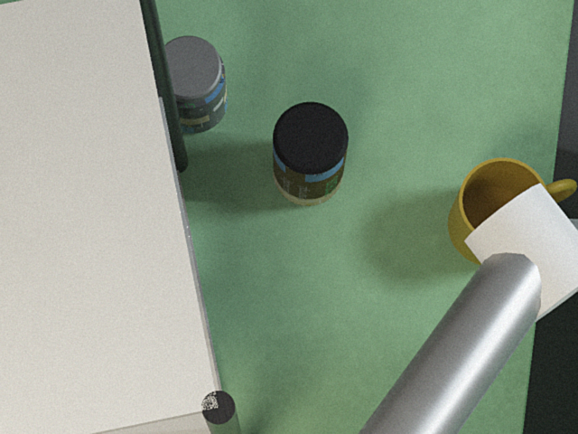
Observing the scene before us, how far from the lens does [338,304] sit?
144.8cm

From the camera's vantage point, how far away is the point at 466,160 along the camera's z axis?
1481mm

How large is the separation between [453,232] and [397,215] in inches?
2.38

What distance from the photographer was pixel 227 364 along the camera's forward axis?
56.47 inches

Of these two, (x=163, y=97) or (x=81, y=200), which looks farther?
(x=163, y=97)

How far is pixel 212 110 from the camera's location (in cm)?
143.2

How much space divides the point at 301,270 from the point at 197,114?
0.17 metres

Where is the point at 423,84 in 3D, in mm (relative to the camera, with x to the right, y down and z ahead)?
(128, -126, 1498)

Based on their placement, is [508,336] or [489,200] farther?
[489,200]

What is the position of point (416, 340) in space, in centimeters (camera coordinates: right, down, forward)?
(11.7, 11.3, 144.1)

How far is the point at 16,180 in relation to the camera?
100.2 centimetres

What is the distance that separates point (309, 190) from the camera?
1.41 metres

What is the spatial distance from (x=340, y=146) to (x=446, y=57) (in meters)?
0.20

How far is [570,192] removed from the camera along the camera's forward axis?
1419 millimetres

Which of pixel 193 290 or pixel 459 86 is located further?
pixel 459 86

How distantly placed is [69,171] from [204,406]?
0.17 m

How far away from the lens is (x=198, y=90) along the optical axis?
1384 mm

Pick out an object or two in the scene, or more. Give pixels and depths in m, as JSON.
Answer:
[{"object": "jar", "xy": [197, 82], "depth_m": 1.385}]
